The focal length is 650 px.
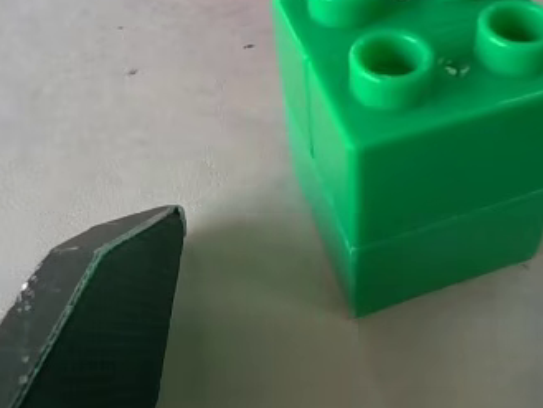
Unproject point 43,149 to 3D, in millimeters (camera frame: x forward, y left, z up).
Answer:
(122, 40, 10)

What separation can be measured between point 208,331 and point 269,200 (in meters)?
0.025

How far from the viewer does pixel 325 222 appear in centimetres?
9.6

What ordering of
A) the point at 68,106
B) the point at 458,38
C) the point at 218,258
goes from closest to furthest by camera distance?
the point at 458,38
the point at 218,258
the point at 68,106

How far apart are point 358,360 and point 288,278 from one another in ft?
0.056

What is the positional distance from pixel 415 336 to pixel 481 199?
2.4cm

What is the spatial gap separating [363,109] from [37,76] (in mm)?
82

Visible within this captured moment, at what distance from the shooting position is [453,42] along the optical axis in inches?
3.16

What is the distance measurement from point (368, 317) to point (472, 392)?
0.018 m

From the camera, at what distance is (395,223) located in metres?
0.083

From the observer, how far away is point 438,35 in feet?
0.267

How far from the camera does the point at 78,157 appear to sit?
12.0cm

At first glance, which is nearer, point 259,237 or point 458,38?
point 458,38

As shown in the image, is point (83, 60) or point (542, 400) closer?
point (542, 400)

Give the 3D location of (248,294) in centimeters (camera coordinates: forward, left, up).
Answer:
(10.1, 0.3, -1.4)

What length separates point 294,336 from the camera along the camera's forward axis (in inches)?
3.80

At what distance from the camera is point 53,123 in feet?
0.413

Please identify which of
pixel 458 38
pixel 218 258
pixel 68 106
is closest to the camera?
pixel 458 38

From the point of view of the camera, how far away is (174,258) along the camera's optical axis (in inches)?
3.71

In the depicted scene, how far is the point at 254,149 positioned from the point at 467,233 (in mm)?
44

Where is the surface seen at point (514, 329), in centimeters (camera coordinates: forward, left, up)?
(9.3, -3.6, -1.9)

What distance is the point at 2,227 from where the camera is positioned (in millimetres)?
113

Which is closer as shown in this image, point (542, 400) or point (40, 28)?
point (542, 400)
